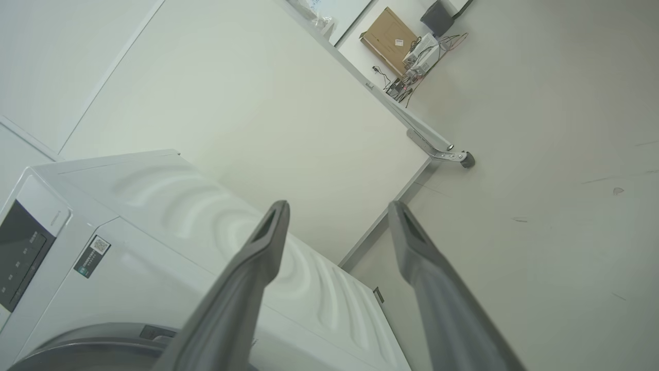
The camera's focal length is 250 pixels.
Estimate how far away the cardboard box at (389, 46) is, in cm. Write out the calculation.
True size ~ 44.0 cm
Edges: (379, 58), (408, 27)
Size in pixels = sqrt((408 - 379)**2 + (58 - 27)**2) = 42 px
Depth = focal length * true size / size in pixels = 250 * 44.0 / 42 = 261.9 cm
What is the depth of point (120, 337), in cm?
35.6
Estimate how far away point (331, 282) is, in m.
0.749
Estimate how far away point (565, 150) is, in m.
0.631
